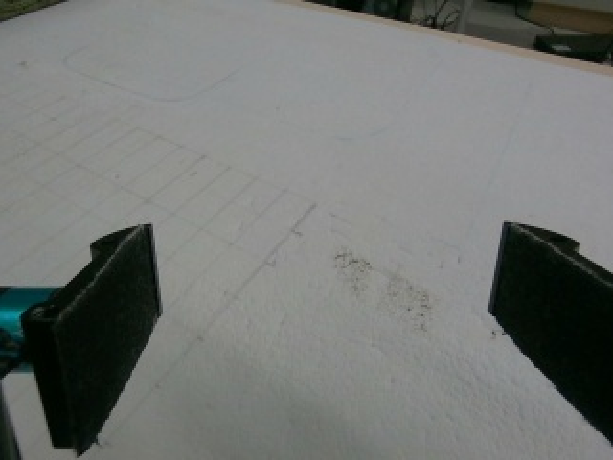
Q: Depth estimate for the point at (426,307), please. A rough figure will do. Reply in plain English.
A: The distance between the lens and the point at (426,307) is 181 millimetres.
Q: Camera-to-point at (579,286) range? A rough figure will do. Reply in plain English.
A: From where the picture was taken, the point at (579,286) is about 77 millimetres away.
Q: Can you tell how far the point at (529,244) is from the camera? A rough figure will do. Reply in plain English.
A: From the viewpoint of this photo, the point at (529,244) is 90 millimetres away.
